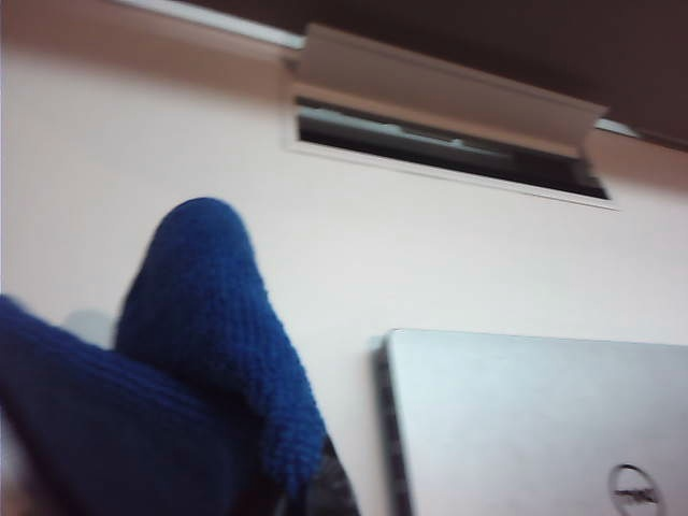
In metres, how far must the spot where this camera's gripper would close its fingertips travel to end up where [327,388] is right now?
0.216

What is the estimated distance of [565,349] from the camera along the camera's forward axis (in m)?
0.372

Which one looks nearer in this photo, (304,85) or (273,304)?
(273,304)

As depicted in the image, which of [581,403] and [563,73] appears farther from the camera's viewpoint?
[563,73]

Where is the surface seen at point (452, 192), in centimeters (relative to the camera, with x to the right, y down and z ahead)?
(9.5, -6.4, 46.8)

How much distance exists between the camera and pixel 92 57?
0.397 meters

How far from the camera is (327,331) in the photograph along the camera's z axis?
331 mm

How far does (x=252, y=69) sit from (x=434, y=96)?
190 mm

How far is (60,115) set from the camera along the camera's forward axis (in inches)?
13.89

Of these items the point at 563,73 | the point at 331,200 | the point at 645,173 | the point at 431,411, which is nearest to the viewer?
the point at 431,411

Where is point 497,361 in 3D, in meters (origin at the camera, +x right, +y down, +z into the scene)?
(0.100, 0.071, 0.340)

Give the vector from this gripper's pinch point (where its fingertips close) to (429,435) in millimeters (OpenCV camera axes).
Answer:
(54, 67, 195)

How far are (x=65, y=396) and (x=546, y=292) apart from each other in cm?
38.5

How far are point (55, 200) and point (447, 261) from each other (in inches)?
11.43

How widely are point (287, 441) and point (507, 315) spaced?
13.52 inches

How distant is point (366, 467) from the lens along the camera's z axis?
288 millimetres

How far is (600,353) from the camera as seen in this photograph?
1.259ft

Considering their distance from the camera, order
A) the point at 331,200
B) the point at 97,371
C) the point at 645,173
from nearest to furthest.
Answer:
the point at 97,371, the point at 331,200, the point at 645,173

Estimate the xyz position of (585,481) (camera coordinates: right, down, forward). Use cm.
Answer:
(14.7, 14.1, 31.1)

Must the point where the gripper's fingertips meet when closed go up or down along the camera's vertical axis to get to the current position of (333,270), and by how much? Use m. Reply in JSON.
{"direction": "up", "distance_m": 0.030}

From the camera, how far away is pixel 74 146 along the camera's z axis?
1.121ft

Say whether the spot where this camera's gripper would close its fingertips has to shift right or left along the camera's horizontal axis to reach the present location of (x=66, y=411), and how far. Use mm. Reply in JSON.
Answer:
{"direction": "left", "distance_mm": 80}

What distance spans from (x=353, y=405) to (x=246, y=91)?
29.5cm

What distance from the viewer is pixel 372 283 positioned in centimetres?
36.9

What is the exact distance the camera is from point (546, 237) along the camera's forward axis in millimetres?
481

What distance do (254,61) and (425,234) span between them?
23.7cm

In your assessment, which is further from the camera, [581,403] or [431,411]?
[581,403]
